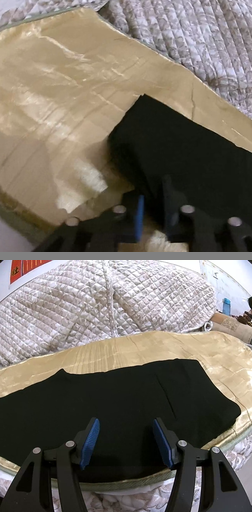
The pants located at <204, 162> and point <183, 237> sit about 0.131m from each other.
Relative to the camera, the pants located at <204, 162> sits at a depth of 0.167m.
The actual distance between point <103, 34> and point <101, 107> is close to 0.272m.
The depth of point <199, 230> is 0.053m.
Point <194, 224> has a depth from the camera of 0.057m.
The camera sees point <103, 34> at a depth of 0.341m.
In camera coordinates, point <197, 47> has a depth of 0.413m.
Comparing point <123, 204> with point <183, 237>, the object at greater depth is point <123, 204>.
